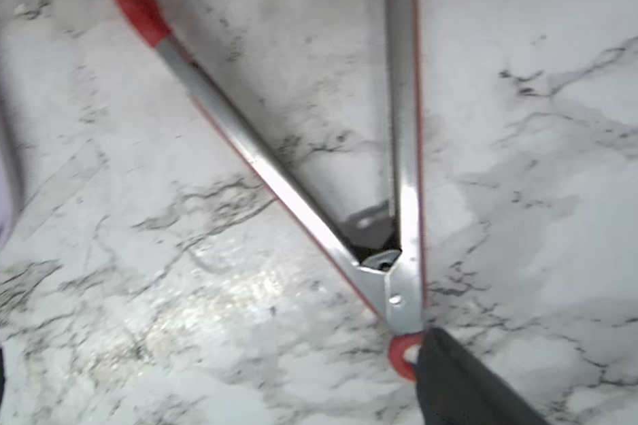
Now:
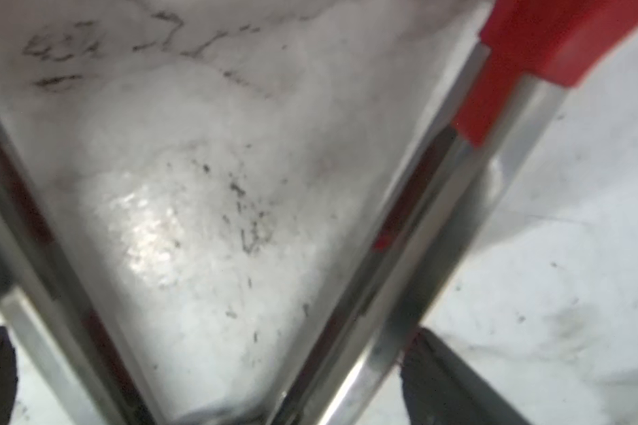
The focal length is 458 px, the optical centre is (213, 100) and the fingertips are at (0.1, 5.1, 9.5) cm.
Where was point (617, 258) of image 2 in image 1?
[447, 80]
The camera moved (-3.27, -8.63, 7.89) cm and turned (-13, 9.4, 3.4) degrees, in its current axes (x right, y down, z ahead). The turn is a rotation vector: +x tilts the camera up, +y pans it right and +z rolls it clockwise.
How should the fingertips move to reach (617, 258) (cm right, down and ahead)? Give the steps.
In image 1: (447, 80)
Lens distortion: small
Corrected for the turn = (447, 80) rotated by (13, -9.4, -3.4) degrees = (361, -34)
Shift in y = -34 - 258 = -292 px
Pixels from centre = -34 - 100 = -134 px
Depth = (focal length × move down - pixels from centre × move ahead) / shift = (458 × (-8.63) - (-134) × 7.89) / (-292) = (-3952.54 - (-1057.26)) / (-292) = -2895.28 / (-292) = 9.9 cm
Right of the camera ≈ 8.8 cm
Down from the camera ≈ 3.2 cm
From the fingertips = (right, down, depth) - fingertips = (8.8, 3.2, 9.9) - (0.1, 5.1, 9.5) = (8.7, -1.9, 0.4) cm
Is that point where the fingertips would close? no
